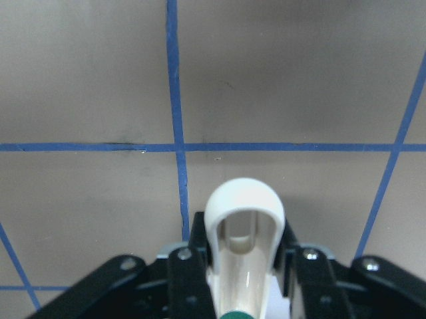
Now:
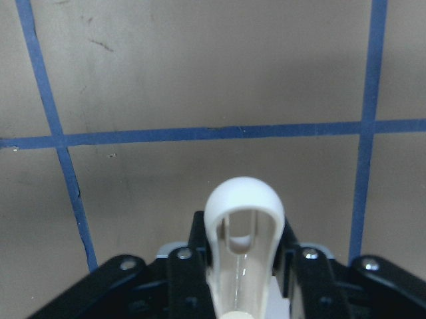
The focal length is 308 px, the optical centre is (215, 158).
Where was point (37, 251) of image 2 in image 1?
[145, 222]
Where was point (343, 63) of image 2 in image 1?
[390, 108]
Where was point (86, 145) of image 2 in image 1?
[199, 151]
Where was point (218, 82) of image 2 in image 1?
[306, 114]
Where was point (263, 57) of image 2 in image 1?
[340, 100]
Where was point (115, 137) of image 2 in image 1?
[223, 147]
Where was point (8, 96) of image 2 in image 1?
[144, 114]
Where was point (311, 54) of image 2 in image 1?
[371, 100]
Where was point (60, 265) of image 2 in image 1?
[162, 231]
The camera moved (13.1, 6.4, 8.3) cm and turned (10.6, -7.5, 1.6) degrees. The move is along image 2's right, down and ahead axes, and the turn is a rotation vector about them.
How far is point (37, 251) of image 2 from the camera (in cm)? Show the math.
Same point in image 1: (145, 222)
Lens distortion: small
Without the rotation = (145, 222) rotated by (-10.6, 7.5, -1.6) degrees = (186, 284)
Parallax in x = 186 - 37 = 149 px
Pixels from centre = 186 - 215 = -29 px
Depth = (focal length * move right - pixels from centre * move ahead) / parallax = (308 * 13.1 - (-29) * 8.3) / 149 = (4034.8 - (-240.7)) / 149 = 4275.5 / 149 = 28.7 cm
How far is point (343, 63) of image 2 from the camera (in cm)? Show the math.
Same point in image 1: (390, 108)
Lens distortion: small
Without the rotation = (390, 108) rotated by (-10.6, 7.5, -1.6) degrees = (444, 158)
Parallax in x = 444 - 343 = 101 px
Pixels from centre = 444 - 215 = 229 px
Depth = (focal length * move right - pixels from centre * move ahead) / parallax = (308 * 13.1 - 229 * 8.3) / 101 = (4034.8 - 1900.7) / 101 = 2134.1 / 101 = 21.1 cm
